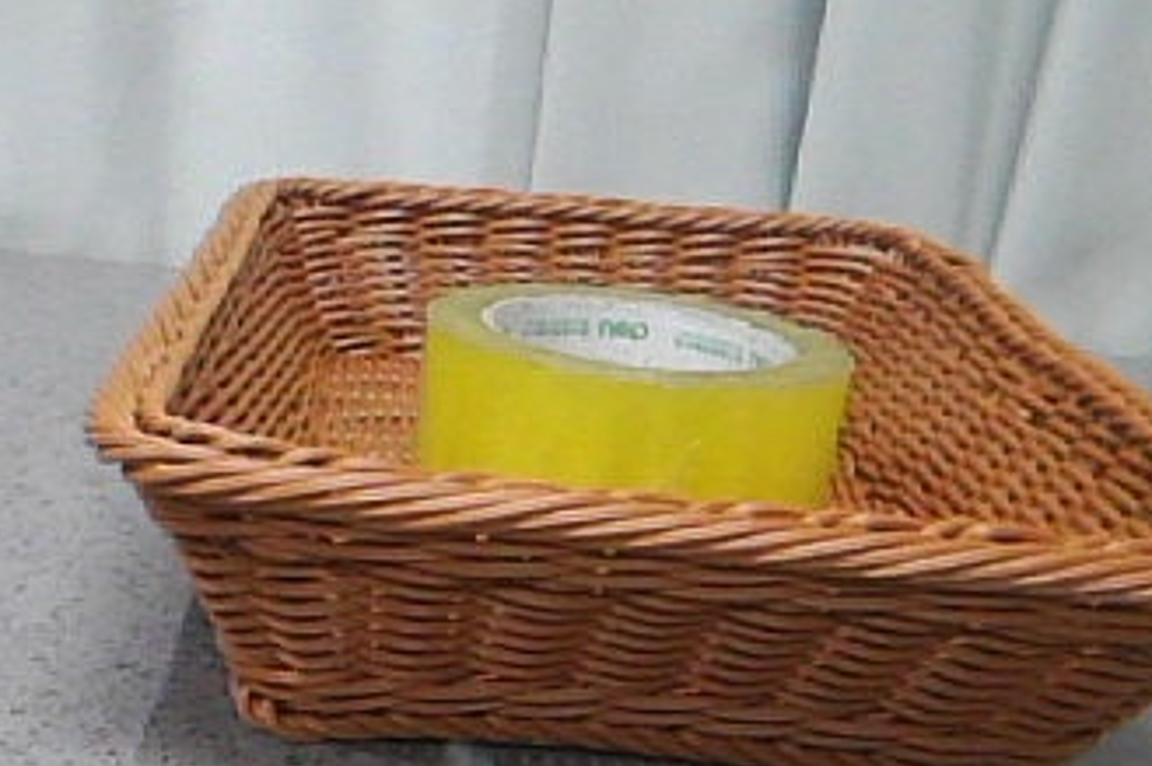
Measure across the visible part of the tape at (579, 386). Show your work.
Real span ≈ 10.3 cm
Opposite edges: (426, 368), (841, 410)
Span in the image = √((841 - 426)² + (410 - 368)²) = 417 px
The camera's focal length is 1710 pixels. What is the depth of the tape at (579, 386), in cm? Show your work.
Depth = focal length · real span / span in the image = 1710 · 10.3 / 417 = 42.2 cm
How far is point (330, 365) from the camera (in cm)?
59.2
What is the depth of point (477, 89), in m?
0.744
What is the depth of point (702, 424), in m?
0.399
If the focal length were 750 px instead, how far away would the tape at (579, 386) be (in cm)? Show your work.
Depth = focal length · real span / span in the image = 750 · 10.3 / 417 = 18.5 cm
